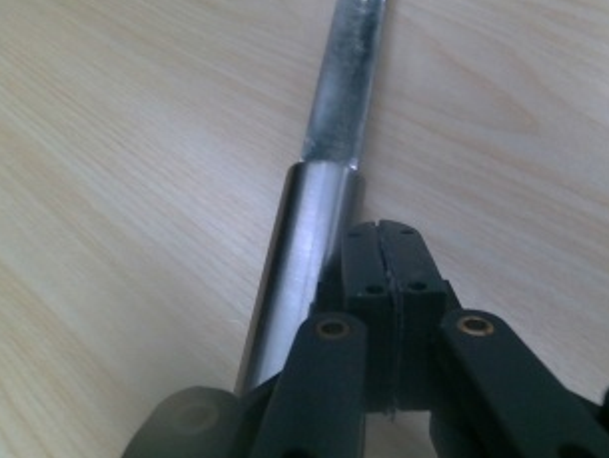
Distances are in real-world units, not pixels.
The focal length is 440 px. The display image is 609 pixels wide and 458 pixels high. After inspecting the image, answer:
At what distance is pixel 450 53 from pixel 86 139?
13.1cm

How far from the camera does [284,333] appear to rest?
8.7cm

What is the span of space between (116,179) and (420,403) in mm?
119

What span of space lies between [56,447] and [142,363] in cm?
2.7

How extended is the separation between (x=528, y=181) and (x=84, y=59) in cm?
16.7

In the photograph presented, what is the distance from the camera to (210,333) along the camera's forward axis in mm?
120

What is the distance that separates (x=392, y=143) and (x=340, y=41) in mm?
43

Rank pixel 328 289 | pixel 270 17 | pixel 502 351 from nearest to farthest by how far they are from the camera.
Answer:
pixel 502 351, pixel 328 289, pixel 270 17

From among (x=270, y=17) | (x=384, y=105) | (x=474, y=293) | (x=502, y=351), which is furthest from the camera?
(x=270, y=17)

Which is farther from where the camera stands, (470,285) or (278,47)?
(278,47)

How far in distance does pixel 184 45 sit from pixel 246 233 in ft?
0.283

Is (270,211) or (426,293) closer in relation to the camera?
(426,293)

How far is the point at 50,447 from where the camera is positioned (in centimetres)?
11.4

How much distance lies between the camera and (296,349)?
0.064 m

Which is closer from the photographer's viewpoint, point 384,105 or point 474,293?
point 474,293

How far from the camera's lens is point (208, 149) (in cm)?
14.7

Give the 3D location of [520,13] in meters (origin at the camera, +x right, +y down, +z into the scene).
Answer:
(0.080, -0.080, 0.154)

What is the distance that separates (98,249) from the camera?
5.39 inches

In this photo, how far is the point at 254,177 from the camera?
14.0 cm

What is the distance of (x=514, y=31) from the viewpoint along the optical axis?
151 millimetres

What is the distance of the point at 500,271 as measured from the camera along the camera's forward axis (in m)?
0.115

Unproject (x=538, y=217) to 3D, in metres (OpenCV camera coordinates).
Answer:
(0.068, -0.003, 0.120)

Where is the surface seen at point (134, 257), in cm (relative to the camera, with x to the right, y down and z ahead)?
(-5.0, 0.8, 13.4)
